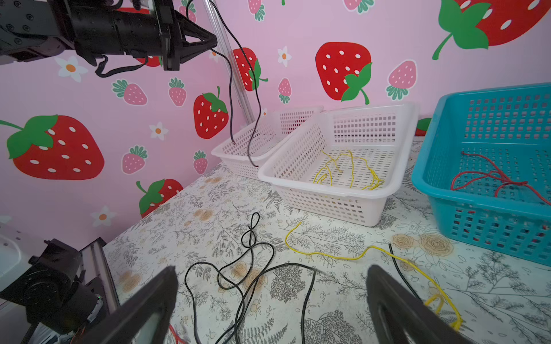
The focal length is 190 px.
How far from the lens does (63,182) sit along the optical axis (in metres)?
0.546

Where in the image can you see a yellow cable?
[328,256]

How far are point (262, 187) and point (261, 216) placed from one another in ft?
0.370

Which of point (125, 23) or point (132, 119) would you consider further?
point (132, 119)

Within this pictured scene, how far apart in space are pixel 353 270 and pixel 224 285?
0.220 m

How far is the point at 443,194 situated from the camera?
22.6cm

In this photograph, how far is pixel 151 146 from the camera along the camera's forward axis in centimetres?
69.3

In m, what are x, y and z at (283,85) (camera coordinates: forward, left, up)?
(0.782, -0.046, 0.312)

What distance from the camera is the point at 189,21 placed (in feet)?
1.129

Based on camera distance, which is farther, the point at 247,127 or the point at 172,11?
the point at 247,127

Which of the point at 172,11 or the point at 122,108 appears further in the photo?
the point at 122,108

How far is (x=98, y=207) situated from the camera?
607 mm

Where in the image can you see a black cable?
(231,113)

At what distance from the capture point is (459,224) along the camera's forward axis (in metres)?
0.253

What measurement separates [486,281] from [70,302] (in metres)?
0.617

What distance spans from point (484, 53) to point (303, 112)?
0.459 meters

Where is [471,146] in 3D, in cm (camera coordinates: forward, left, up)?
(42.4, -44.0, 4.4)

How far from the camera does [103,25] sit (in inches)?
10.81

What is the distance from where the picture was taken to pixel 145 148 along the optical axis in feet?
2.232
